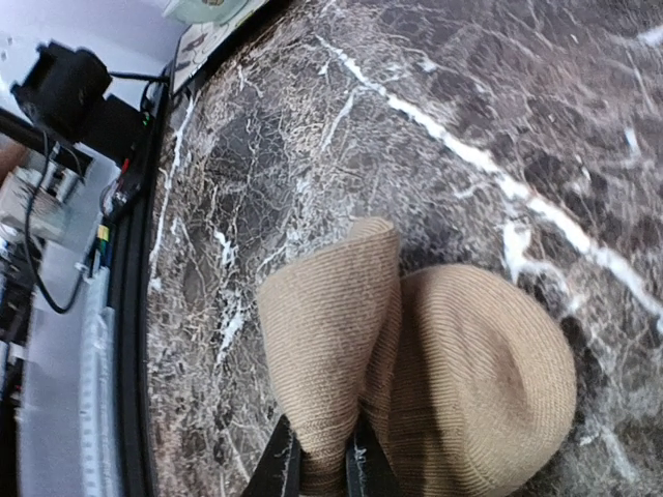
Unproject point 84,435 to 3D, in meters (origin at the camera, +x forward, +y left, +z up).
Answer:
(0.219, 0.195, -0.153)

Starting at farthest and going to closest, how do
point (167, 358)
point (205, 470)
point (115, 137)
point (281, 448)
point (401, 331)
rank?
point (115, 137) → point (167, 358) → point (205, 470) → point (401, 331) → point (281, 448)

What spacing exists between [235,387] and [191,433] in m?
0.041

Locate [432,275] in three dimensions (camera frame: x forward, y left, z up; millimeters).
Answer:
(95, -31, -7)

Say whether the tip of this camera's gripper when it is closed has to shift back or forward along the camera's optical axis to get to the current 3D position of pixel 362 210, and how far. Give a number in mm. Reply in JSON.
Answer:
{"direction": "forward", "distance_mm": 43}

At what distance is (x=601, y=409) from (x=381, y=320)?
65mm

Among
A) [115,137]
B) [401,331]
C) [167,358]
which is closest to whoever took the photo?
[401,331]

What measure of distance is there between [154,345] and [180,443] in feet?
0.217

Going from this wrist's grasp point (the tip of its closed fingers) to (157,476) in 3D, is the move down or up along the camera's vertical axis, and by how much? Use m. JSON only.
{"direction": "down", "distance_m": 0.074}

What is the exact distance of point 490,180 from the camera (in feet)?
0.353

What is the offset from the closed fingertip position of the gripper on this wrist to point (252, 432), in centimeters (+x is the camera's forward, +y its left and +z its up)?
(3.5, 2.9, -2.2)

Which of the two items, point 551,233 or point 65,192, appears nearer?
point 551,233

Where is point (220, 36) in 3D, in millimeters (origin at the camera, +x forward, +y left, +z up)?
(324, 109, 228)

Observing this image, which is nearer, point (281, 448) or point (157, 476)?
point (281, 448)

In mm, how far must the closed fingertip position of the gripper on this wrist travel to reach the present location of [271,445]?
25

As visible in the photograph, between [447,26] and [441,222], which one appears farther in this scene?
[447,26]

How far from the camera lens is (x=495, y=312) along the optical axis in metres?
0.078

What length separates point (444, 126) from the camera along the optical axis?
0.414ft

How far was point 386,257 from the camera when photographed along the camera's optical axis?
0.090m

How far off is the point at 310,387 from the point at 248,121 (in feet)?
0.623

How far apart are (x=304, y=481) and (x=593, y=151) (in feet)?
0.402

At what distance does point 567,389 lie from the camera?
6.1 centimetres

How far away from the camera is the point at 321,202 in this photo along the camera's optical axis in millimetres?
152

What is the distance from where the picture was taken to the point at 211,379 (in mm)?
154

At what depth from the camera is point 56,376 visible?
310 mm

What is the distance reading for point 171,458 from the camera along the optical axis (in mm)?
153
